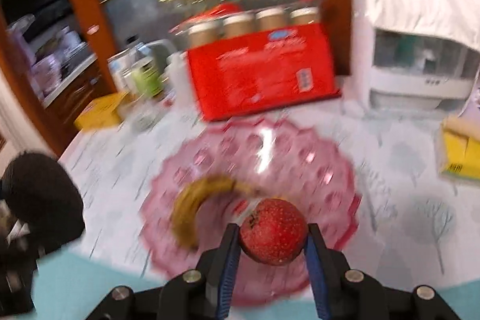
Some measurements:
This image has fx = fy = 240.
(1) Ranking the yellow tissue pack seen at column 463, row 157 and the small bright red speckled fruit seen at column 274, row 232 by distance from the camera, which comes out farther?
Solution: yellow tissue pack
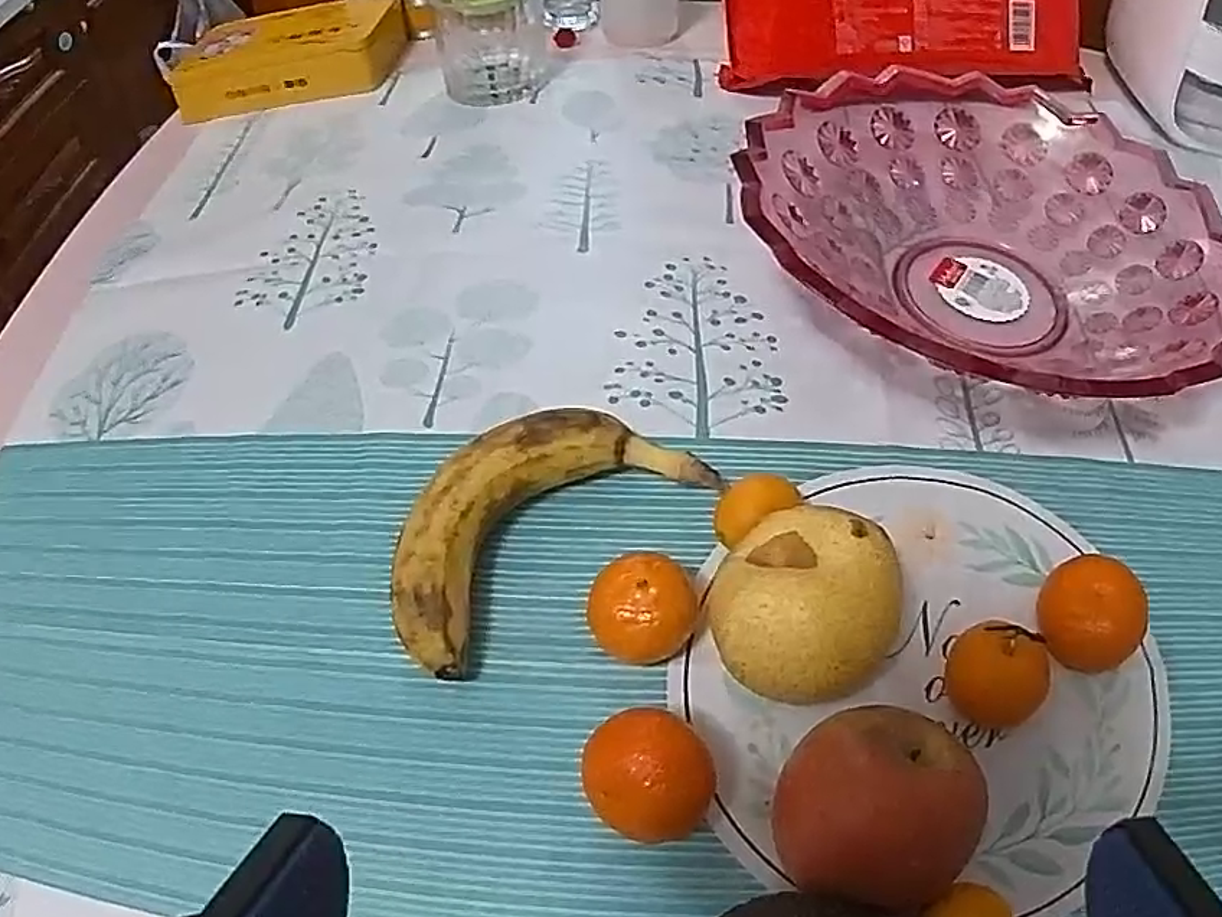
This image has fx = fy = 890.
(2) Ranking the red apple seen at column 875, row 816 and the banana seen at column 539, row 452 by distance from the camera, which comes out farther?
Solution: banana
